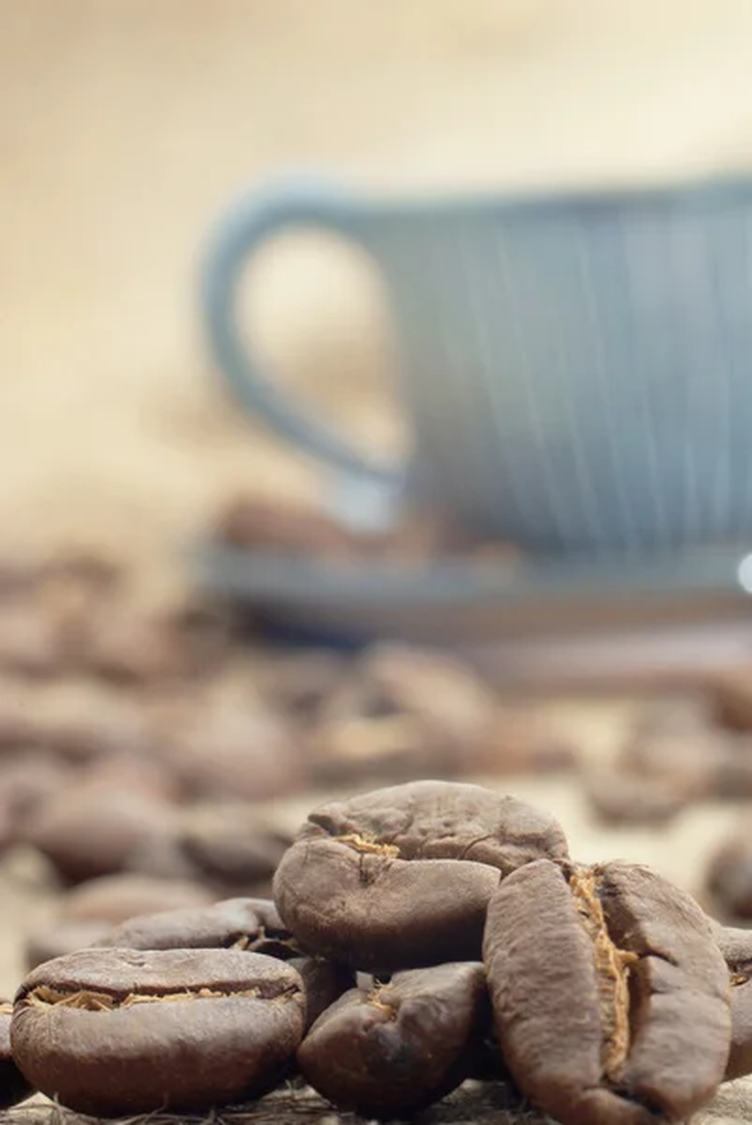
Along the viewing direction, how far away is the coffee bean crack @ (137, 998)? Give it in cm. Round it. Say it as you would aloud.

Ten centimetres.

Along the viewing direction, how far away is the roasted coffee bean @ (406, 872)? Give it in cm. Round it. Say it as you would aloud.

Ten centimetres.

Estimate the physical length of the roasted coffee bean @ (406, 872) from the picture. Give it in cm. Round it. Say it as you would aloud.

One centimetre.

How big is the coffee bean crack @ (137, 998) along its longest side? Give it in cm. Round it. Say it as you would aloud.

One centimetre.

